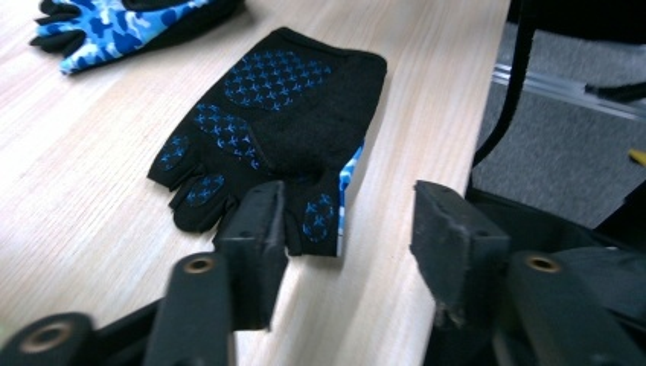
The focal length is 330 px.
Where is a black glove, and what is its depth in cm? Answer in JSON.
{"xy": [275, 125], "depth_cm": 15.3}
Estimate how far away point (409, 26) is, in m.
0.209
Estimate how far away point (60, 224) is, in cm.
13.9
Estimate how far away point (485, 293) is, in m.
0.071
